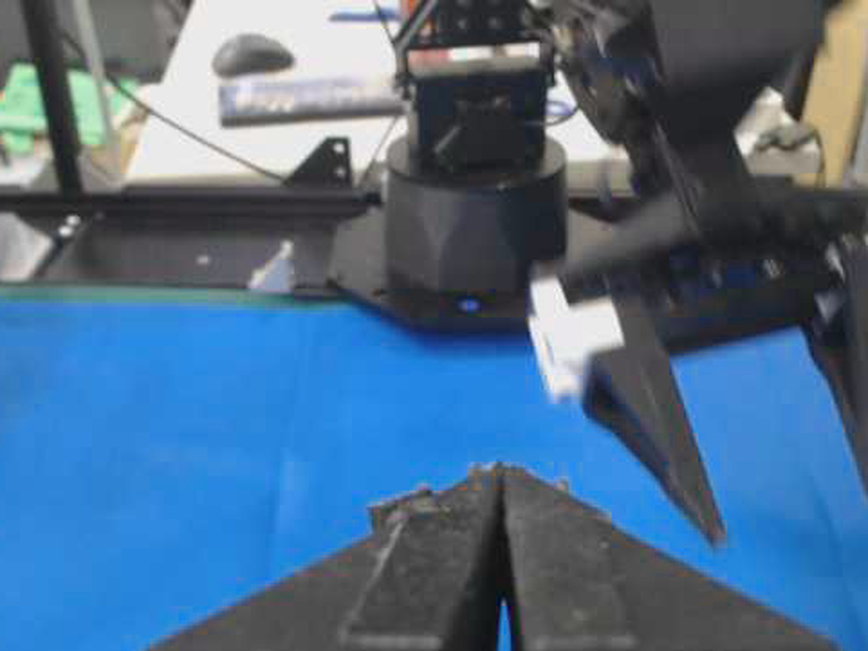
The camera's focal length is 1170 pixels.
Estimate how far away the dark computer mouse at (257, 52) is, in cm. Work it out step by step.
Physical size ≈ 8.6 cm
Opposite edges: (212, 59), (287, 48)
Apparent size = √((287 - 212)² + (59 - 48)²) = 76 px
Distance = focal length · physical size / apparent size = 1170 · 8.6 / 76 = 132.4 cm
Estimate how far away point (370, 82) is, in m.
1.309
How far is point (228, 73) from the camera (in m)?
1.345
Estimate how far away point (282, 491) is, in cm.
62.3
